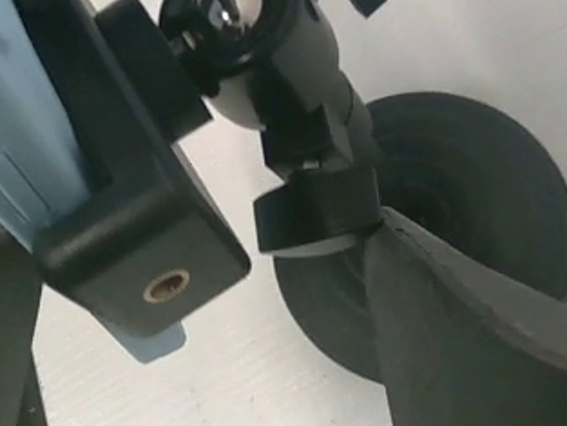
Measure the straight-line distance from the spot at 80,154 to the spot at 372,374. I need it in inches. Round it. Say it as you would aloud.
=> Eight inches.
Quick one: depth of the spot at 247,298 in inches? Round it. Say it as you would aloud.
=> Twelve inches.
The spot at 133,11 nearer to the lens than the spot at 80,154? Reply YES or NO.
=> NO.
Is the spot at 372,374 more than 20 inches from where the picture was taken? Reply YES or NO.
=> NO.
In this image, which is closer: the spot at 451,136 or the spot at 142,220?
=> The spot at 142,220.
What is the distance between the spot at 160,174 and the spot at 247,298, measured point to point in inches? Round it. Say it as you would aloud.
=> Eight inches.
